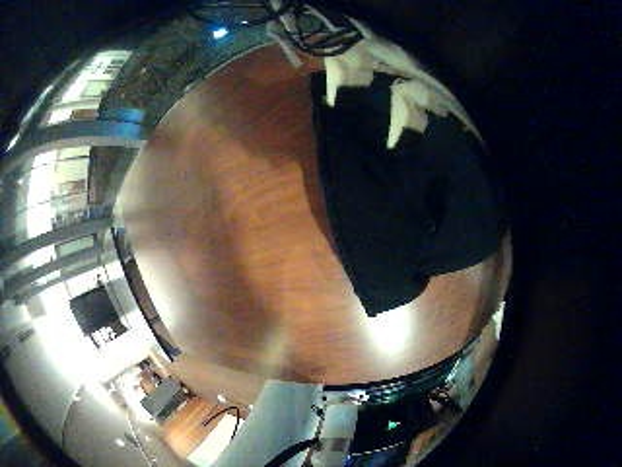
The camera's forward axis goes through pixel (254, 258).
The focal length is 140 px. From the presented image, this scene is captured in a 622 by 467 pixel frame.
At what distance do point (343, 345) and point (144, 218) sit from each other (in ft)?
1.56

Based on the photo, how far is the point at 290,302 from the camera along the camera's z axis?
0.19 meters

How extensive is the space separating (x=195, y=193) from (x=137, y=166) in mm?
266

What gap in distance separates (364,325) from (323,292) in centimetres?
7.6

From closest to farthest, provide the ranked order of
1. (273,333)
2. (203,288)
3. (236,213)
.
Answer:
(236,213)
(273,333)
(203,288)

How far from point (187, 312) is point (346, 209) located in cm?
36.1

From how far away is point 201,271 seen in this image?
25.0 cm

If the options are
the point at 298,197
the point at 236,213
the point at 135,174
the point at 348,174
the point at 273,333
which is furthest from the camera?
the point at 135,174

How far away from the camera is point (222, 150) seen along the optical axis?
0.17m

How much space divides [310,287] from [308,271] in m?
0.02

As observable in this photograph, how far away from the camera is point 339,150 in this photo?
0.09m

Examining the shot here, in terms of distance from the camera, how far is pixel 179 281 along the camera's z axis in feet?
0.96

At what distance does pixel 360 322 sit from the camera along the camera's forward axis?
0.15 metres

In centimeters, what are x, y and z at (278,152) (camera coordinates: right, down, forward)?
(2.9, -12.0, 14.0)

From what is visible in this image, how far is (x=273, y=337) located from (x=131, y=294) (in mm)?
745

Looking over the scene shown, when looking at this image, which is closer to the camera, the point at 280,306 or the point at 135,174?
the point at 280,306

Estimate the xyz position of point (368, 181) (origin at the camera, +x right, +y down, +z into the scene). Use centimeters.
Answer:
(9.3, -6.2, 8.9)

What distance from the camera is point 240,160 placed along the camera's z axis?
0.16 m

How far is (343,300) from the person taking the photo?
0.15 m

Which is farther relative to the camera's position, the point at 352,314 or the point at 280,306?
the point at 280,306

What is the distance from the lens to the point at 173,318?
0.37m

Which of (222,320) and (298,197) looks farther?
(222,320)

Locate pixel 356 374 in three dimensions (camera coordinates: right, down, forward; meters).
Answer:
(0.176, 0.197, 0.169)
